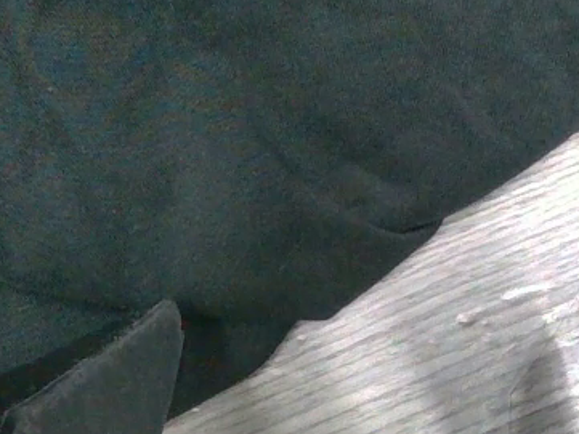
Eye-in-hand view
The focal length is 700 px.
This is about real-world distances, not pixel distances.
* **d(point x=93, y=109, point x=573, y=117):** 11 centimeters
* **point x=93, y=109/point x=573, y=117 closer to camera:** point x=93, y=109
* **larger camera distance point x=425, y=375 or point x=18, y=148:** point x=425, y=375
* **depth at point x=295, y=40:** 14 centimeters
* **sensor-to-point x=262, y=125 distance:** 14 centimeters
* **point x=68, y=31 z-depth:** 13 centimeters
